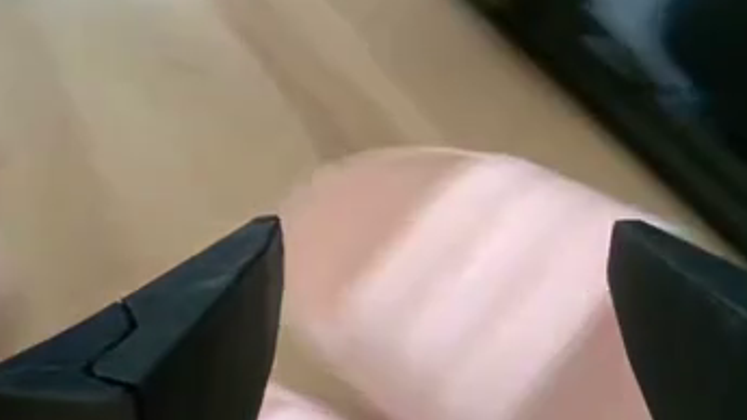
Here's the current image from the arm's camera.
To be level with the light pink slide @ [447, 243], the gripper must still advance one hundred seventeen millimetres.
